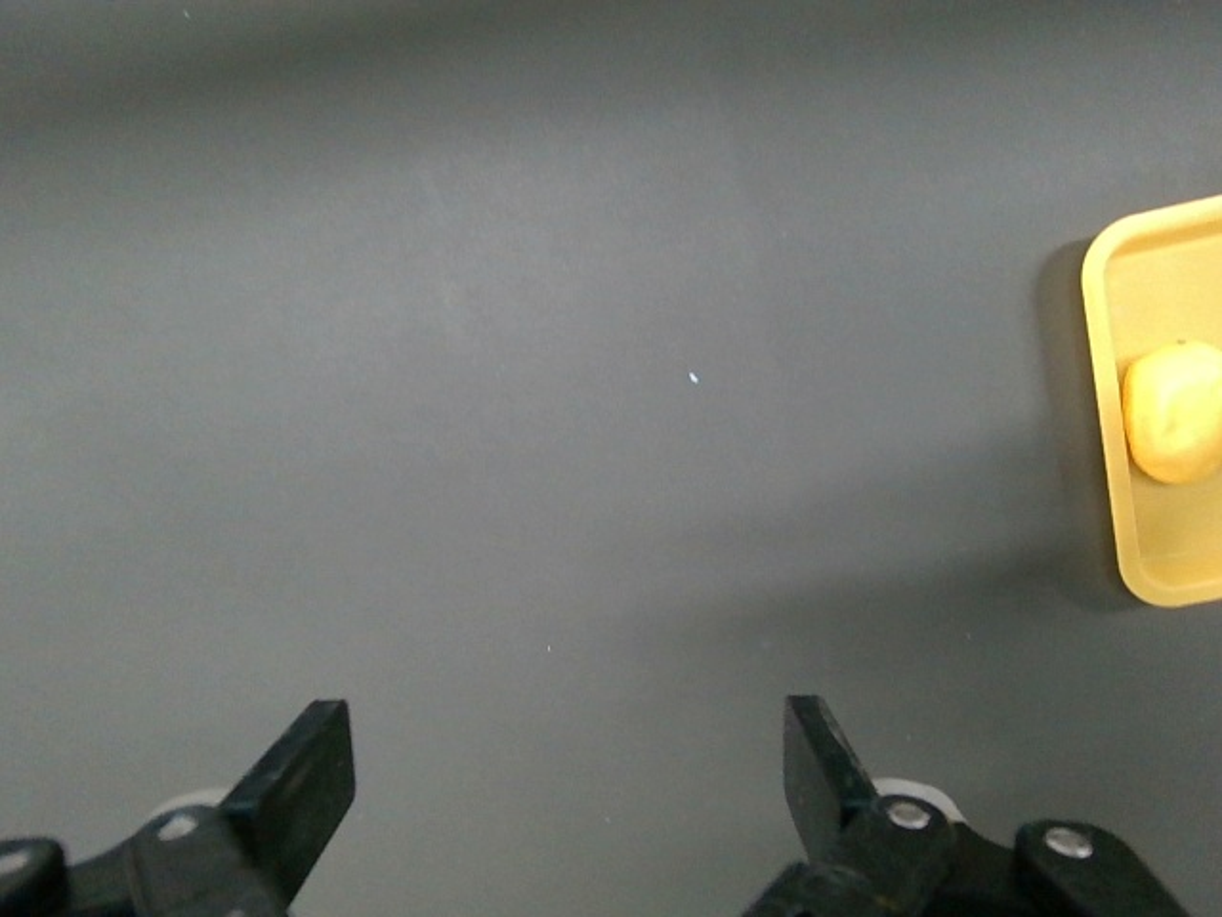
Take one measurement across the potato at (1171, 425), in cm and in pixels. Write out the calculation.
Physical span ~ 9.0 cm
Edges: (1171, 344), (1171, 484)
Apparent span = 484 - 344 = 140 px
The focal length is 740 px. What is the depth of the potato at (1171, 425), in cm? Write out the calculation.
Depth = focal length * physical span / apparent span = 740 * 9.0 / 140 = 47.6 cm
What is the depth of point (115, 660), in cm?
56.2
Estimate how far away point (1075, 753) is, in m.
0.54
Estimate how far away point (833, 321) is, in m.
0.51
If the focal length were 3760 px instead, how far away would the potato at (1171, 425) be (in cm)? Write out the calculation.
Depth = focal length * physical span / apparent span = 3760 * 9.0 / 140 = 241.7 cm
